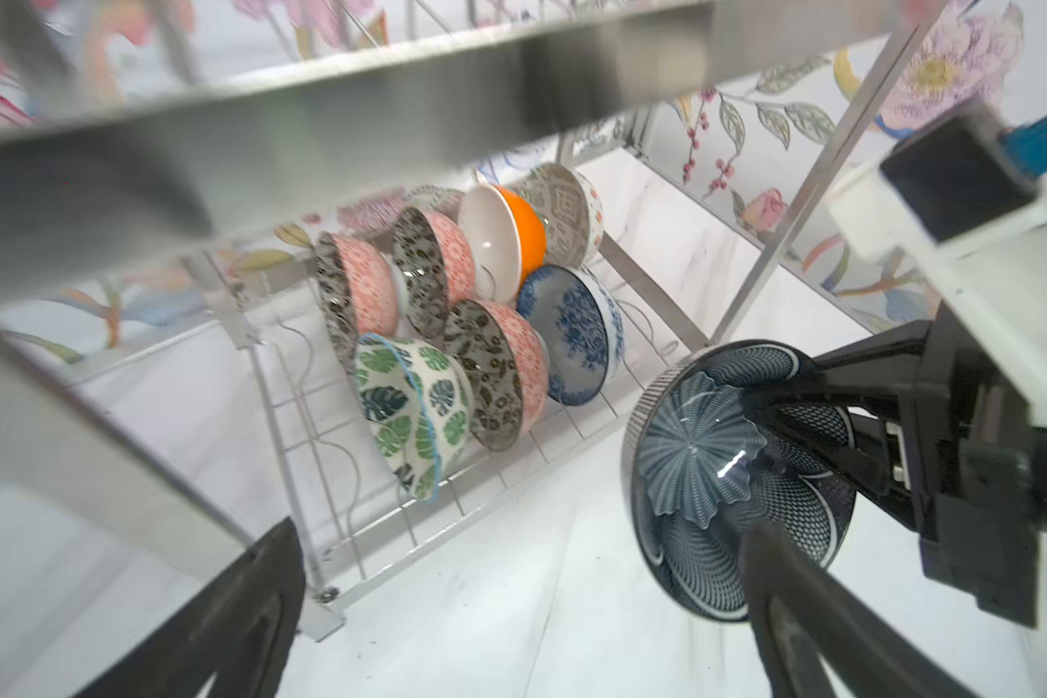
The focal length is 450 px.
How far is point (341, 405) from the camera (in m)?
0.420
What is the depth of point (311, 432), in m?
0.402
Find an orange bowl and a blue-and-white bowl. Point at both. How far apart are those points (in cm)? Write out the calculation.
Orange bowl: pixel (531, 235), depth: about 41.7 cm
Blue-and-white bowl: pixel (567, 305), depth: about 41.3 cm
Offset across the image: about 6.9 cm
Depth offset = 41.7 - 41.3 = 0.4 cm
Distance = sqrt(offset across the image^2 + depth offset^2) = sqrt(6.9^2 + 0.4^2) = 6.9 cm
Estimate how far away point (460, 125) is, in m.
0.108
